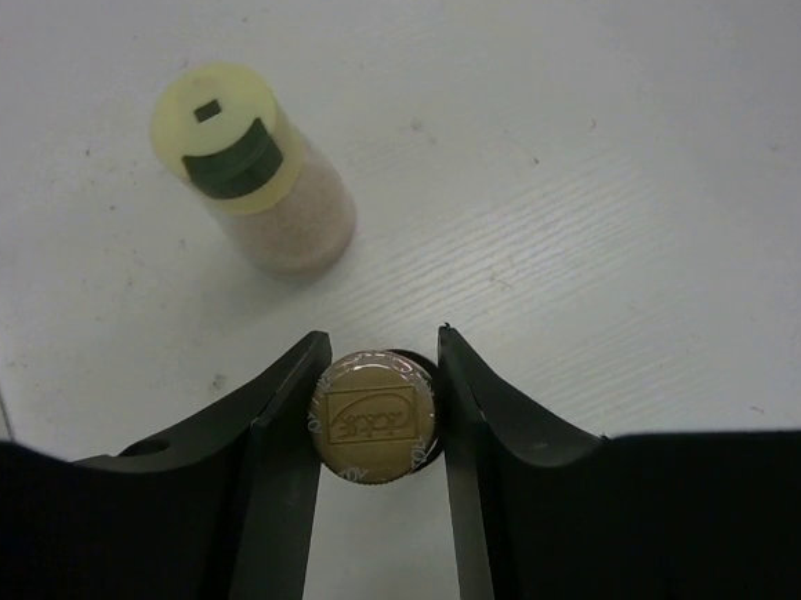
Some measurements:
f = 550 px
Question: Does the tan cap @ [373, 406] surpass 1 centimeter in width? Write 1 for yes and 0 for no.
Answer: 1

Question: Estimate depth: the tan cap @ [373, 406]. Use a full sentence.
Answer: Seen from the camera, the tan cap @ [373, 406] lies at a depth of 11.1 centimeters.

